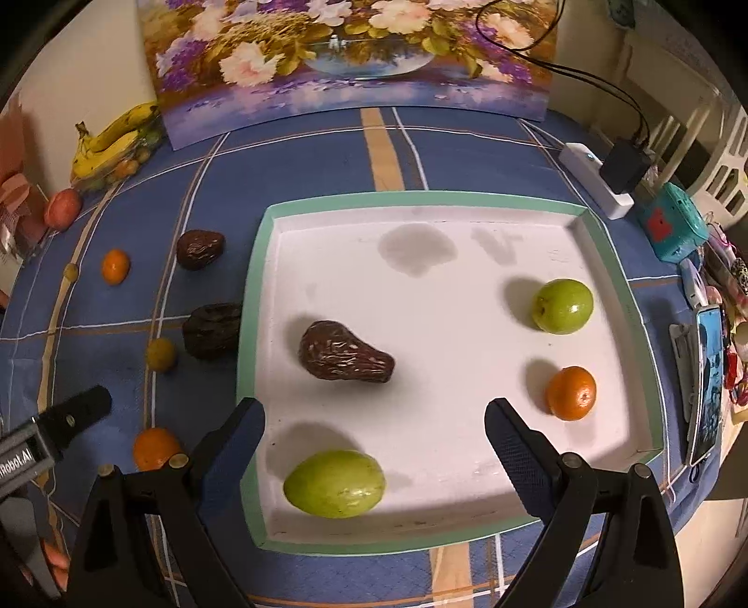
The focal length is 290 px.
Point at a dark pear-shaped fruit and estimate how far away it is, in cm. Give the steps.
Pixel: (344, 358)
Opposite edges: (303, 334), (379, 383)
Span in the image = √((379 - 303)² + (383 - 334)²) = 90 px
Physical span ≈ 5.1 cm
Distance = focal length × physical span / span in the image = 290 × 5.1 / 90 = 16.4 cm
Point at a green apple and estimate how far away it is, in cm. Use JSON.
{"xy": [563, 307], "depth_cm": 15.6}
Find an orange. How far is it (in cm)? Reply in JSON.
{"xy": [571, 393], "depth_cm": 14.0}
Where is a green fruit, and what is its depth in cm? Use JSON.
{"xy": [334, 484], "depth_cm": 11.8}
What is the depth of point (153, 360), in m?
0.16
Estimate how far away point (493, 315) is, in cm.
19.0
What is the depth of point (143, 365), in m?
0.18
